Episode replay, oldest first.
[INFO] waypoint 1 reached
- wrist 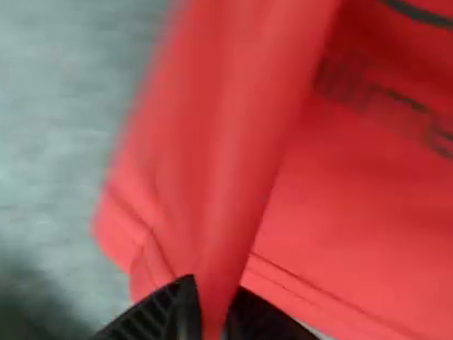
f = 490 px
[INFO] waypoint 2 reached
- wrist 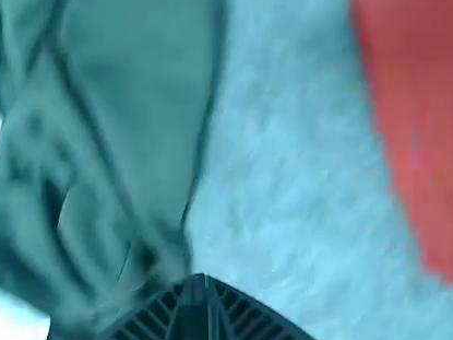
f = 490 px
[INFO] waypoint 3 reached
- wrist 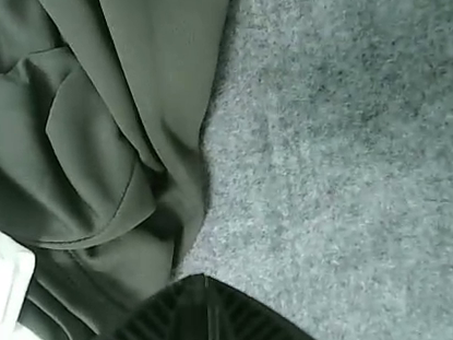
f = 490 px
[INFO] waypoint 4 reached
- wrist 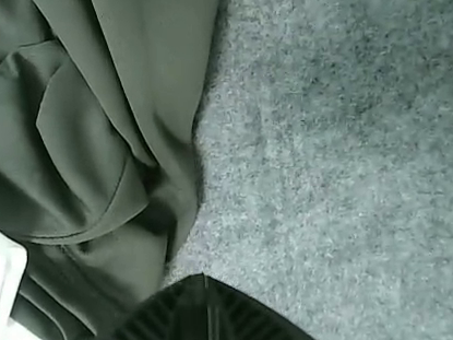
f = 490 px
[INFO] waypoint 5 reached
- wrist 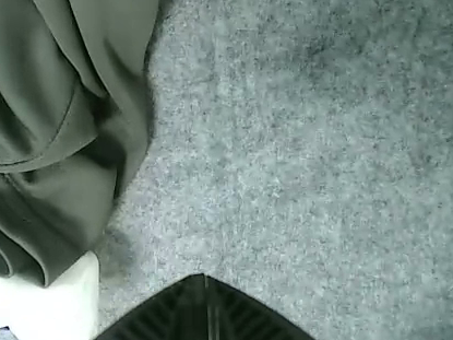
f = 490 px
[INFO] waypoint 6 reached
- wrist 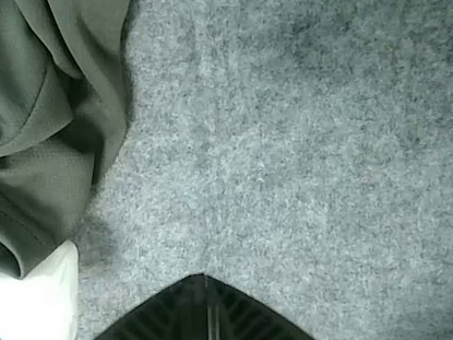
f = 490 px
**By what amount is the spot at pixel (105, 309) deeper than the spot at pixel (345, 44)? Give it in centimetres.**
4 centimeters.

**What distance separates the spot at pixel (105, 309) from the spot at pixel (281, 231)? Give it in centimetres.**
9 centimeters.

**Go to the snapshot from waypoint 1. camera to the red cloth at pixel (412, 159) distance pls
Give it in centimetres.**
16 centimeters.

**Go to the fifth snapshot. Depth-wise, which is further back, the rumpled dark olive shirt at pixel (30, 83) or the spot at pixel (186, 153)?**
The spot at pixel (186, 153).

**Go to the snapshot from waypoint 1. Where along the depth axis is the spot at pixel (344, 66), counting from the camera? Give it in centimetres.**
16 centimeters.

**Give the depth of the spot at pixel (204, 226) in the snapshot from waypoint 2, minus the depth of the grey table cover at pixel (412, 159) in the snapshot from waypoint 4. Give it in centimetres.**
6 centimeters.

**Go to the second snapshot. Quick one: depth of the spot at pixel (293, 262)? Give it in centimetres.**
25 centimeters.

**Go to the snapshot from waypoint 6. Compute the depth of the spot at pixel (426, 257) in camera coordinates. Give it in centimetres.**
21 centimeters.

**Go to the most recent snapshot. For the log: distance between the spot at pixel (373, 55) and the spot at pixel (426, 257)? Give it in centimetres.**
9 centimeters.

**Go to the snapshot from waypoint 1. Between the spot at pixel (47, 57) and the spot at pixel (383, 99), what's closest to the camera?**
The spot at pixel (383, 99).

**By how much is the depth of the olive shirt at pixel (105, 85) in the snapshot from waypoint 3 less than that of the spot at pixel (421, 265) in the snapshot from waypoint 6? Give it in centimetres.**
3 centimeters.

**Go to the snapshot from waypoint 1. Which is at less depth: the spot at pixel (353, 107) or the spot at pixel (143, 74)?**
The spot at pixel (353, 107).

